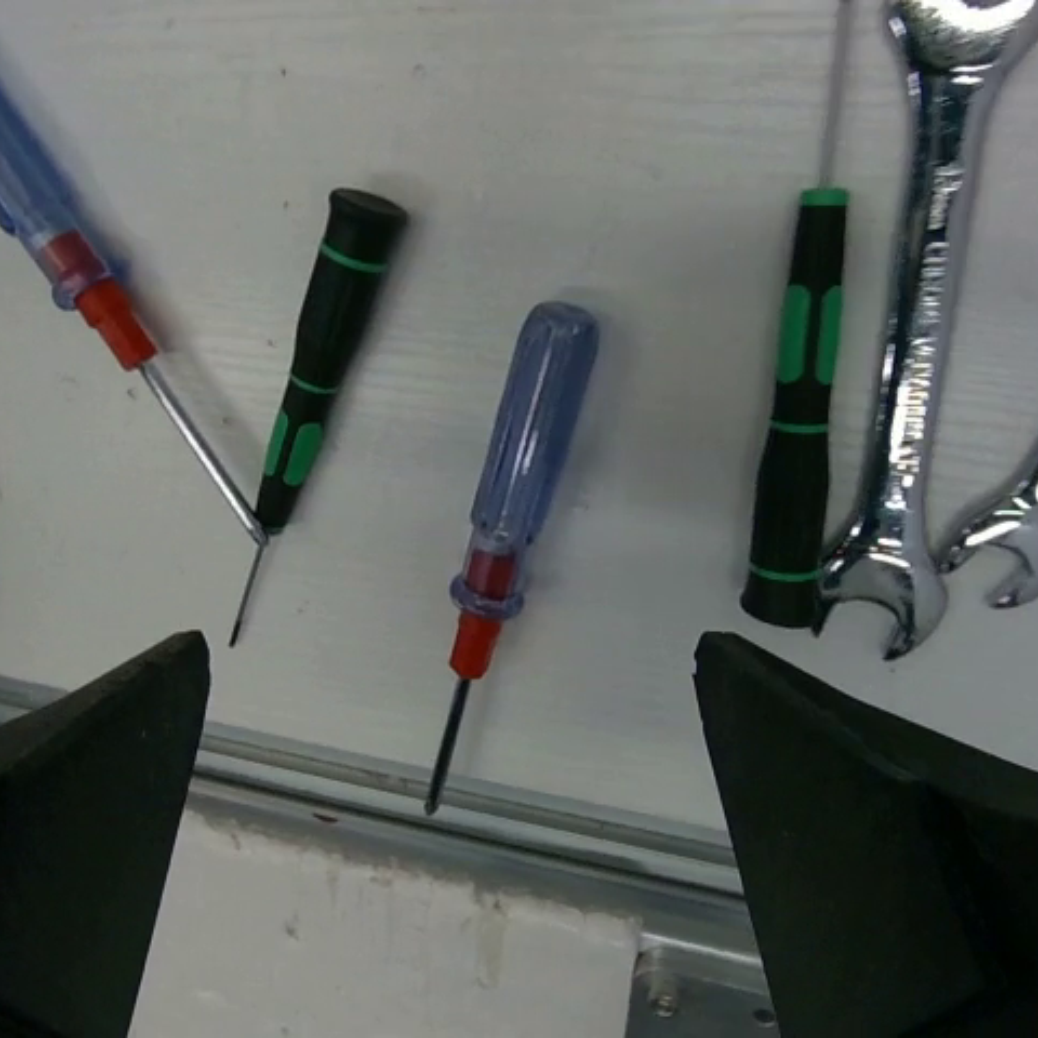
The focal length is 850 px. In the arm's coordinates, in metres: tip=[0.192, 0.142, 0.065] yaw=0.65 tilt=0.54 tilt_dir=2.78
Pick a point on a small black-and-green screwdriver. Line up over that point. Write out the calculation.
Small black-and-green screwdriver: pixel (368, 221)
Where the gripper would land: (536, 515)
Offset right in the image ≈ -0.041 m
Offset up in the image ≈ 0.069 m
Image right, in the arm's axes = (cos(yaw), sin(yaw)) = (cos(0.65), sin(0.65)) = (0.796, 0.605)
Image up, in the arm's axes = (-sin(yaw), cos(yaw)) = (-0.605, 0.796)
Move = offset right · image right + offset up · image up = -0.041 · (0.796, 0.605) + 0.069 · (-0.605, 0.796) = (-0.074, 0.030) m
Goal = tip + move = (0.192, 0.142) + (-0.074, 0.030) = (0.118, 0.172) m
Distance to move = √((-0.074)² + 0.030²) = 0.080 m
Already lined up (within 0.02 m)? 0.080 ≥ 0.02, so no
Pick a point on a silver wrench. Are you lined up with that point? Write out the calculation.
Silver wrench: pixel (959, 44)
Where the gripper would land: (536, 515)
Offset right in the image ≈ 0.077 m
Offset up in the image ≈ 0.102 m
Image right, in the arm's axes = (cos(yaw), sin(yaw)) = (cos(0.65), sin(0.65)) = (0.796, 0.605)
Image up, in the arm's axes = (-sin(yaw), cos(yaw)) = (-0.605, 0.796)
Move = offset right · image right + offset up · image up = 0.077 · (0.796, 0.605) + 0.102 · (-0.605, 0.796) = (0.000, 0.128) m
Goal = tip + move = (0.192, 0.142) + (0.000, 0.128) = (0.192, 0.270) m
Distance to move = √(0.000² + 0.128²) = 0.128 m
Lined up (within 0.02 m)? 0.128 ≥ 0.02, so no
